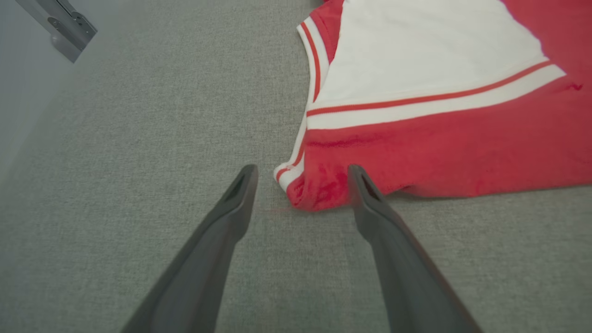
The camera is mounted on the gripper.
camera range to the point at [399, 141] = 127 millimetres
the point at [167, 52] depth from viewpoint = 216 millimetres
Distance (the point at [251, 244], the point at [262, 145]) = 62 millimetres
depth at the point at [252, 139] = 154 millimetres
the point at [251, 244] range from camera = 128 millimetres
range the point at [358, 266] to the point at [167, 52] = 246 millimetres
